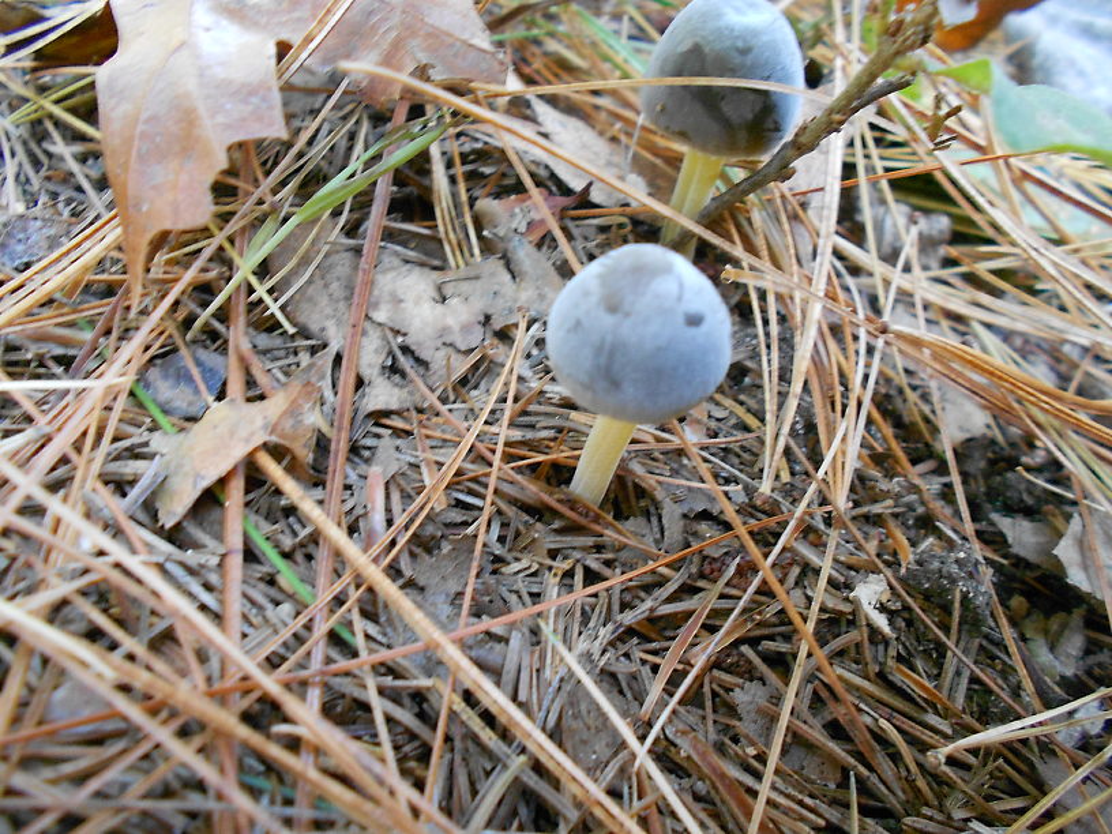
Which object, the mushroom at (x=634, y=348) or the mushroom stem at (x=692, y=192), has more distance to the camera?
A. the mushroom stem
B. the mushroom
A.
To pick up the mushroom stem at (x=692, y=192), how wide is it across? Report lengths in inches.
0.3 in
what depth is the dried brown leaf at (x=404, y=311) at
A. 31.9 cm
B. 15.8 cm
B.
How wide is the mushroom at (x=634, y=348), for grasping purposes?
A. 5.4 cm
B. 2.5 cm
B.
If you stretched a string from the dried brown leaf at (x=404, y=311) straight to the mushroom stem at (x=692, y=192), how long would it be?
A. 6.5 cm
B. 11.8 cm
A.
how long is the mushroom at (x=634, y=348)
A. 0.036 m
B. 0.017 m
A.
